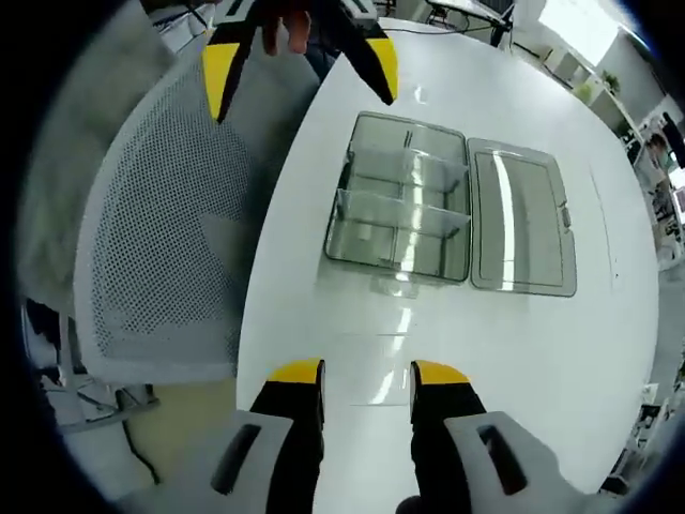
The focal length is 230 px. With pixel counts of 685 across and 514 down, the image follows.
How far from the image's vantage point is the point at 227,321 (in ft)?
0.657

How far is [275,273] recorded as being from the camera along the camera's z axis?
0.212 meters

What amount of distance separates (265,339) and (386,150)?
0.212 metres

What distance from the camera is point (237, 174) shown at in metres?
0.212

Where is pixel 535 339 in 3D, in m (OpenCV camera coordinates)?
(0.212, 0.096, 0.199)

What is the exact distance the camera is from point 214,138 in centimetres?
17.8

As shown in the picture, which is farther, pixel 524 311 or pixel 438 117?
pixel 438 117

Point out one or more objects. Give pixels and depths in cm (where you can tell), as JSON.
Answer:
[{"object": "mesh chair", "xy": [161, 236]}, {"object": "open fixture box", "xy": [401, 203], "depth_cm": 17.5}, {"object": "white table", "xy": [557, 353]}, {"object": "clear divider", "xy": [369, 362]}]

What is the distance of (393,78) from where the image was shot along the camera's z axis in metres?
0.104

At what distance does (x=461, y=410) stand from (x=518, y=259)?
165mm

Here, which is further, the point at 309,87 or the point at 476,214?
the point at 309,87

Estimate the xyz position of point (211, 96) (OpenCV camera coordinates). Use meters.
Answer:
(-0.072, -0.079, 0.069)

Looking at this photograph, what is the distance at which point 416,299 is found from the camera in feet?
0.685

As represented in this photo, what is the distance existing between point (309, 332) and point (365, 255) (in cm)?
9.1

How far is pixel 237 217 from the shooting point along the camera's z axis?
21.9 cm

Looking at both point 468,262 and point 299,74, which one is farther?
point 299,74

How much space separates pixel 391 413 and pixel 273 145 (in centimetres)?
33.7

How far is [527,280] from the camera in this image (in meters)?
0.163
